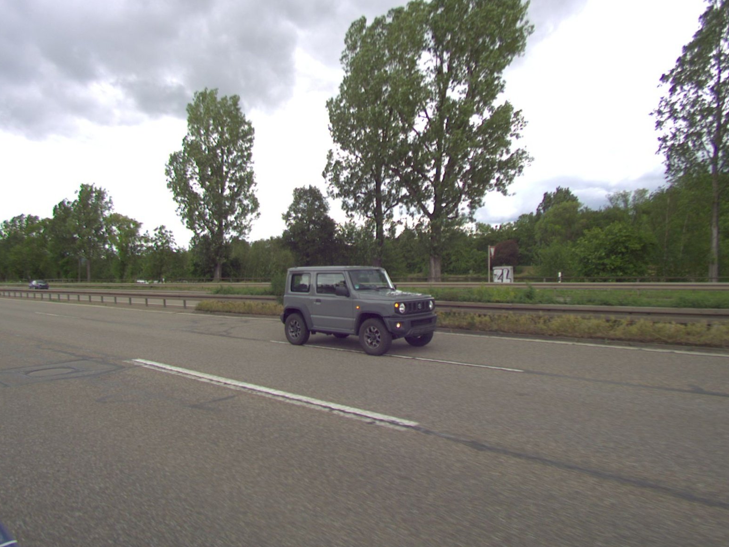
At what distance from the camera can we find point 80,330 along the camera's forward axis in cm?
1245

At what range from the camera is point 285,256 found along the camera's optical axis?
6051cm

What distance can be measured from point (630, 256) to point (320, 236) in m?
26.9

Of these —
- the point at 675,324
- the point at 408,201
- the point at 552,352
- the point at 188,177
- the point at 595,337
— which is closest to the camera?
the point at 552,352

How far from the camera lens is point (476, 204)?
41671mm

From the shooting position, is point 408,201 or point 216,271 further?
point 216,271

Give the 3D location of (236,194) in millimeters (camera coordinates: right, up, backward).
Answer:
(-16388, 9861, -58799)

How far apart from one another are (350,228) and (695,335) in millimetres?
44568

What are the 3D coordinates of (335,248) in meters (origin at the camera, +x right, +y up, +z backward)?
(-3.12, 2.62, -49.13)

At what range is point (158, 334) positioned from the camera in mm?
11240

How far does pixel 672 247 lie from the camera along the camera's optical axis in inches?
1319

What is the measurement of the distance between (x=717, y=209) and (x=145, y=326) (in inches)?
1234

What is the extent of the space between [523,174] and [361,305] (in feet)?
94.5

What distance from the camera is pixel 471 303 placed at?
1247 centimetres

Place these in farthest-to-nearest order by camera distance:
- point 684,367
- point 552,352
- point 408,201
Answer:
point 408,201
point 552,352
point 684,367

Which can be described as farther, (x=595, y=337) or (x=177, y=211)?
(x=177, y=211)

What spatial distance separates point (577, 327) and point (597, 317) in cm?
52

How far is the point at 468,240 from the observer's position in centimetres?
3794

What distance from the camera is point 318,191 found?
49.4 m

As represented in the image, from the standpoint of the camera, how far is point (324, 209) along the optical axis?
163 feet

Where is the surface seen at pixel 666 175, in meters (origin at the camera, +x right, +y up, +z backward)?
(18.49, 5.88, -29.65)

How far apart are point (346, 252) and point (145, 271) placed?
4011 centimetres

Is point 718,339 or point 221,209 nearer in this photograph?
point 718,339
